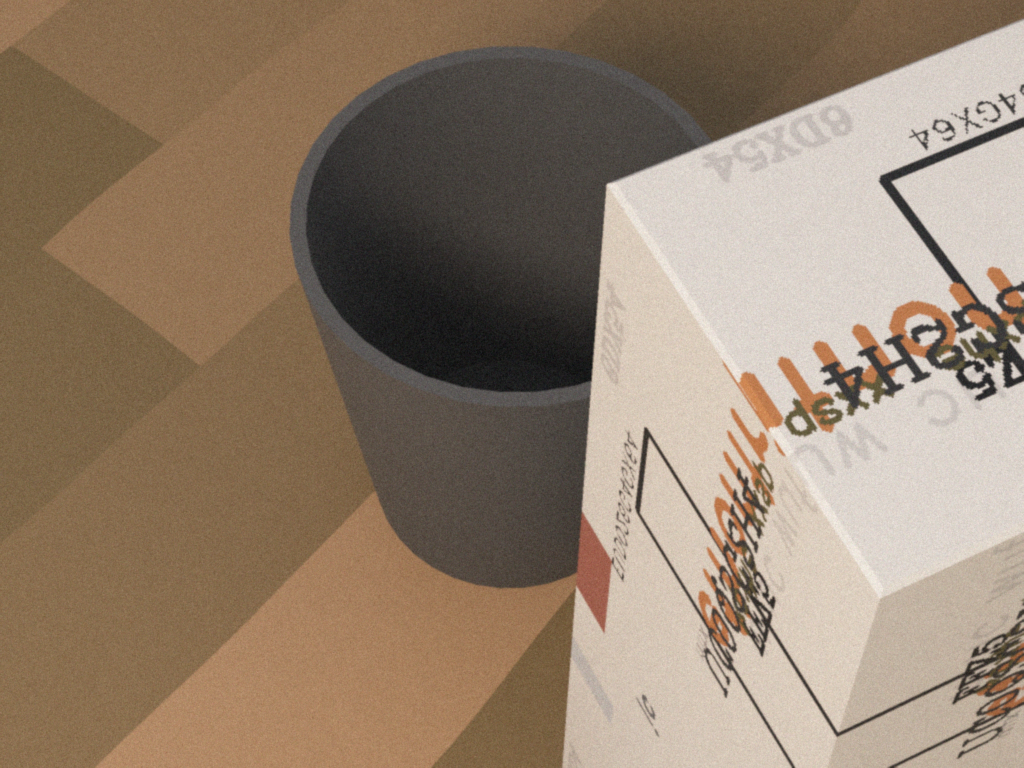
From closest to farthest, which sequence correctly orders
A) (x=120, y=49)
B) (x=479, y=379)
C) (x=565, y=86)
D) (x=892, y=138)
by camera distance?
(x=892, y=138) → (x=565, y=86) → (x=479, y=379) → (x=120, y=49)

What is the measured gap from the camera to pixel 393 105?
44.6cm

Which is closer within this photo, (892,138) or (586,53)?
(892,138)

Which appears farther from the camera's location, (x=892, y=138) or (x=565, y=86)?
(x=565, y=86)

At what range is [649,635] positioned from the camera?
36.5 centimetres

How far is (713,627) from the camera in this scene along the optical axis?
0.333 m

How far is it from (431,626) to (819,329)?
8.23 inches

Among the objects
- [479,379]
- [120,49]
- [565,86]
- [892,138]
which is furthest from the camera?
[120,49]

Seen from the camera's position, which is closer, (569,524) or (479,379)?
(569,524)

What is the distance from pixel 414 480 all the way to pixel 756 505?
6.30 inches

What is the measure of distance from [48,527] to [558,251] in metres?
0.123

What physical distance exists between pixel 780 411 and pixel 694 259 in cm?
2.5

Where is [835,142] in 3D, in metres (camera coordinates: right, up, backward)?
(0.042, 0.032, -0.305)

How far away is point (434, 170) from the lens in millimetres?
465

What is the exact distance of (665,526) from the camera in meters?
0.335

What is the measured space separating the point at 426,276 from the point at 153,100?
0.358 ft

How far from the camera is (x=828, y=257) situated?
0.295m

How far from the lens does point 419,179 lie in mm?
464

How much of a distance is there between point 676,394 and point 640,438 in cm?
2.3

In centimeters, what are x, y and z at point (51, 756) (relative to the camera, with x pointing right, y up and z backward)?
(-9.2, -7.4, -46.5)

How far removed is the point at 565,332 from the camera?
503 millimetres

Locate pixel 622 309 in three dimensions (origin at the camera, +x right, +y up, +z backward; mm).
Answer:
(15, 10, -315)

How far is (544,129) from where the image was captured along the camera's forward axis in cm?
46.1
